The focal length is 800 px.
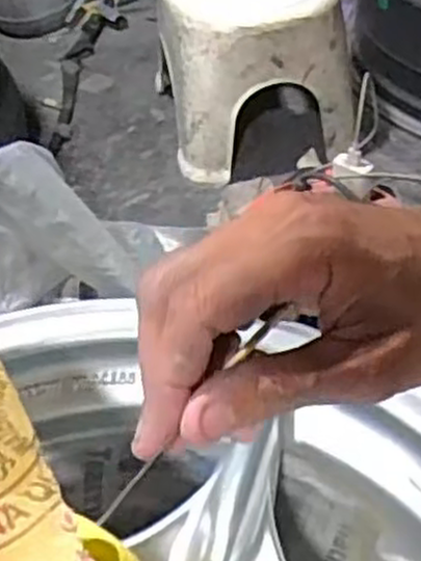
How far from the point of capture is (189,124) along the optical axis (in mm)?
981

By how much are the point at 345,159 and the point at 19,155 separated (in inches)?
12.85

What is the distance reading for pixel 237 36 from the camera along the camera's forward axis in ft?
2.92

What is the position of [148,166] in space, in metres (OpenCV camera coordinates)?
(-0.082, -0.151, 1.052)

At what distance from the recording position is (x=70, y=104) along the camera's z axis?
1122 millimetres

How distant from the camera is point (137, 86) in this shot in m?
1.19

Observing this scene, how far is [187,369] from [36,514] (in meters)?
0.07

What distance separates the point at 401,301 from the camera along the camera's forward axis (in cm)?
27.1

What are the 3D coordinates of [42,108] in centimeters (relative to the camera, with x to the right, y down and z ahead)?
(-24.2, -24.8, 114.2)

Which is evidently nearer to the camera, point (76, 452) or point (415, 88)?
point (76, 452)

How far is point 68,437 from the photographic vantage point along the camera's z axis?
459 millimetres

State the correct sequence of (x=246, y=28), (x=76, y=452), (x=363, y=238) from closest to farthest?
(x=363, y=238), (x=76, y=452), (x=246, y=28)

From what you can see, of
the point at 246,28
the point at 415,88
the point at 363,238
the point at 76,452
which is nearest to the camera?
the point at 363,238

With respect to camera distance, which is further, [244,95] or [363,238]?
[244,95]

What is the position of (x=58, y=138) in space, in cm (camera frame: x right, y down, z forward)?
(-20.6, -19.4, 108.4)

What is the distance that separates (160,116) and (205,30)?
0.24 metres

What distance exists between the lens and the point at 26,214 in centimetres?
73.5

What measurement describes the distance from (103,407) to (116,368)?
0.02 m

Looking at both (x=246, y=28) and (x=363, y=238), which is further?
(x=246, y=28)

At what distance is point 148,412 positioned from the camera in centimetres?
27.0

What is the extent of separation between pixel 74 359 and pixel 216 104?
57.5 centimetres

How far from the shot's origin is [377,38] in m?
1.05

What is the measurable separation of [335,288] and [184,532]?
158 mm
